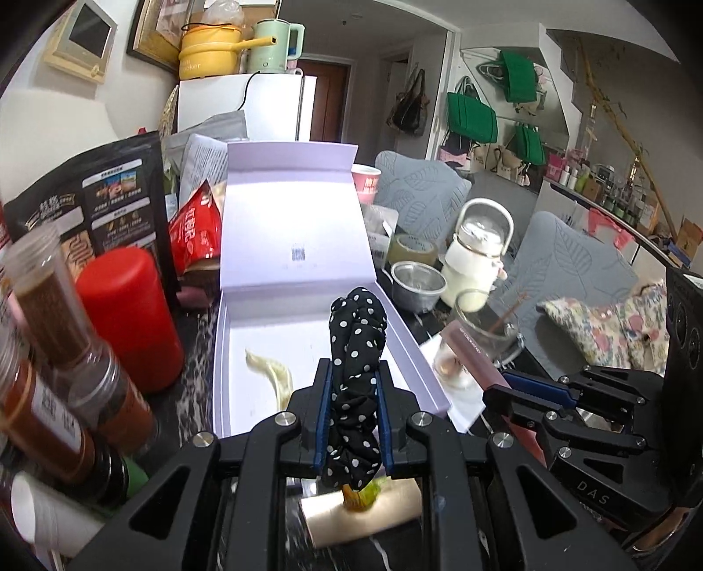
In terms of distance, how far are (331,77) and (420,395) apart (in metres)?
4.01

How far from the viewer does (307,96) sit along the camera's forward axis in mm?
780

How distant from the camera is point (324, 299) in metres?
0.39

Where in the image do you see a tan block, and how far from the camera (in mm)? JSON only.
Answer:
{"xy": [365, 514], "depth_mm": 161}

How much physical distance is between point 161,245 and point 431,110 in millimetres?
2062

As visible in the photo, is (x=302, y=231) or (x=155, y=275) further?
(x=302, y=231)

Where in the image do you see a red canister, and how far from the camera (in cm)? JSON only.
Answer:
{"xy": [128, 316], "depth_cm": 18.9}

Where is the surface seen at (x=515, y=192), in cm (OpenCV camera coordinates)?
(137.2, -86.9, 181.3)

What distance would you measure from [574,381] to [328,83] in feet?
13.30

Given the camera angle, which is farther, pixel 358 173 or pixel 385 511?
pixel 358 173

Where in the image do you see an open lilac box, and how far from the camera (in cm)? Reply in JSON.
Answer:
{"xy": [409, 347], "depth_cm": 31.2}

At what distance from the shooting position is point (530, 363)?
36.8 cm

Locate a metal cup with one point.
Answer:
(415, 286)

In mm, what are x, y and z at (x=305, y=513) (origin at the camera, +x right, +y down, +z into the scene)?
(-34, 166, 157)

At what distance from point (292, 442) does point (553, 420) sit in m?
0.13

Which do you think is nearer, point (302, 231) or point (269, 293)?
point (269, 293)

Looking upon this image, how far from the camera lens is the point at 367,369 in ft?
0.36

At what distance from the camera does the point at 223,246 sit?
1.130 ft

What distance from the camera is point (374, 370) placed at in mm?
110

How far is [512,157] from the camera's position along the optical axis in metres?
1.86

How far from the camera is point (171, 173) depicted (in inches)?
17.43
